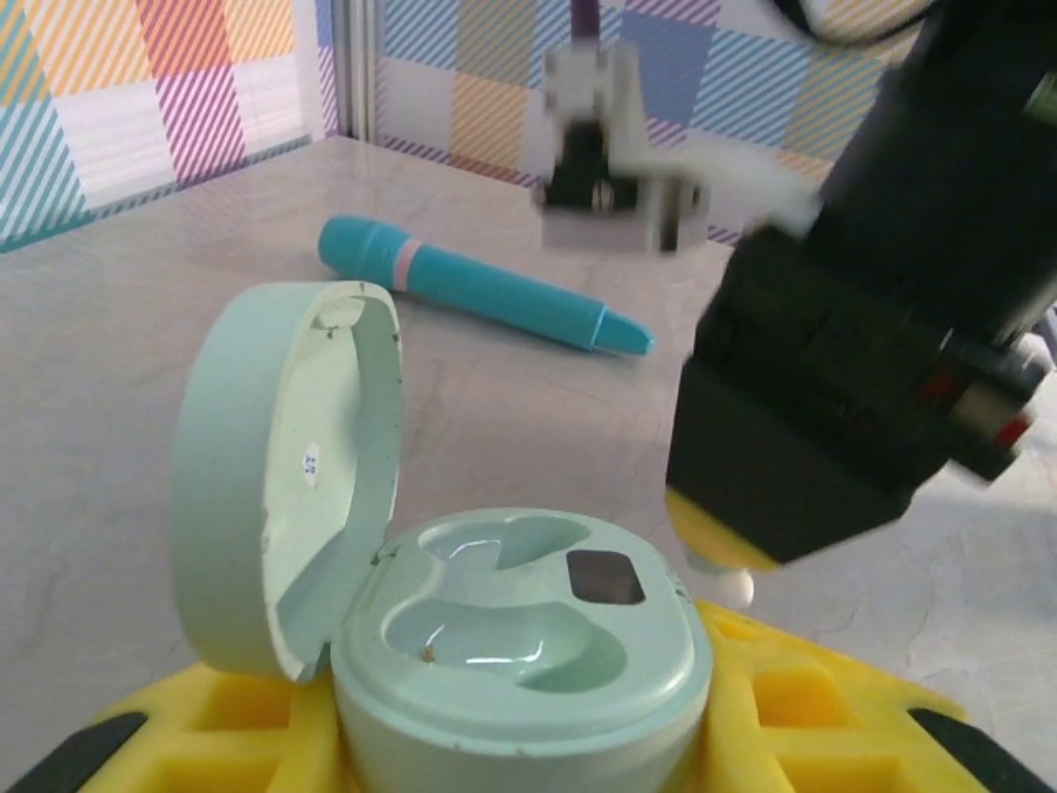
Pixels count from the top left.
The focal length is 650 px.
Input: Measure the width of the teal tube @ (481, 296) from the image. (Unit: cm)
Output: about 3 cm
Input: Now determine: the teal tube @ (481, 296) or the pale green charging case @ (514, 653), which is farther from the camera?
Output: the teal tube
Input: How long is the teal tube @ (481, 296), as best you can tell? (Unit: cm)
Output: about 23 cm
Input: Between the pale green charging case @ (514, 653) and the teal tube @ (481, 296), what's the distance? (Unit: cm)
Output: about 37 cm
